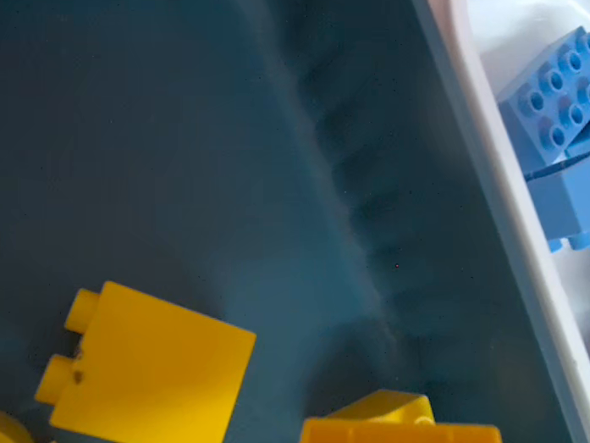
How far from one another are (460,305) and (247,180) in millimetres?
79

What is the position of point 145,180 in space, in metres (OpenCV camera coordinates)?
(-0.044, -0.011, 0.181)

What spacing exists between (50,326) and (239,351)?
0.05m

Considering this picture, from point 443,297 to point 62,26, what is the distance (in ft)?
0.45

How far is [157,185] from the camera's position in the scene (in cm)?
18.1

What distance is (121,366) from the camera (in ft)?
0.46

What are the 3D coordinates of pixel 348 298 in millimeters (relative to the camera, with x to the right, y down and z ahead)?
(20, 25, 197)

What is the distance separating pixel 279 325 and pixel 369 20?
0.09m

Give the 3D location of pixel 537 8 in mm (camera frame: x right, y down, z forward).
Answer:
(114, -92, 254)

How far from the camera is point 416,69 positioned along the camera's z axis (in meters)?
0.16

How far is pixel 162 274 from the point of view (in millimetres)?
178

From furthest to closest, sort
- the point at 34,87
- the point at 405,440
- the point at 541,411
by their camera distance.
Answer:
the point at 34,87, the point at 541,411, the point at 405,440

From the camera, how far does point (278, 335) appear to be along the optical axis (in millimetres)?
187

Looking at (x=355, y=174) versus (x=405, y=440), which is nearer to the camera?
(x=405, y=440)

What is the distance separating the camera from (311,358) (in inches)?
7.45

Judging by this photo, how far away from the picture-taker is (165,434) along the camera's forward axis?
5.54 inches

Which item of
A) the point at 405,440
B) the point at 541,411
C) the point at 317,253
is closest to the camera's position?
the point at 405,440

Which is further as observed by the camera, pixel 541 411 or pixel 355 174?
pixel 355 174

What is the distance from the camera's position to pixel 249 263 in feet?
0.61

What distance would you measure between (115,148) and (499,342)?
0.13m

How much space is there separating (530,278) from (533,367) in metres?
0.02

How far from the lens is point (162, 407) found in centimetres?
14.1

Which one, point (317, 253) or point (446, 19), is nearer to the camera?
point (446, 19)
